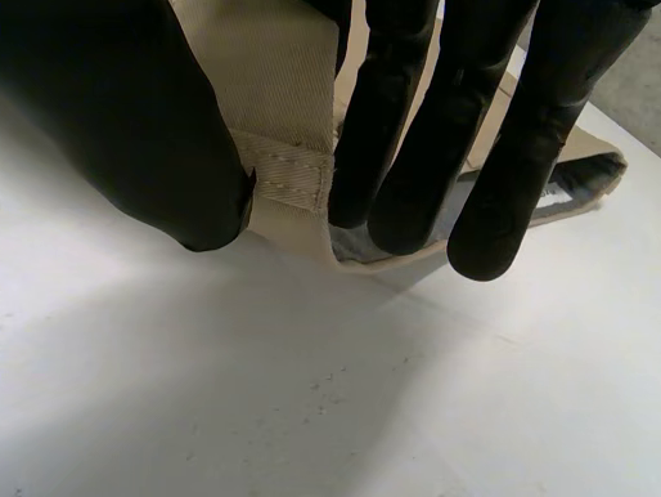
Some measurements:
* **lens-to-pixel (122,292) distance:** 156 millimetres
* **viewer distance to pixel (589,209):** 347 millimetres
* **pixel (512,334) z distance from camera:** 217 millimetres
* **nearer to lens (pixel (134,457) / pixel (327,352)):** Pixel (134,457)
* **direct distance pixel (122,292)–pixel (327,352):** 68 millimetres
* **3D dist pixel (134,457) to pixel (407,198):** 96 millimetres
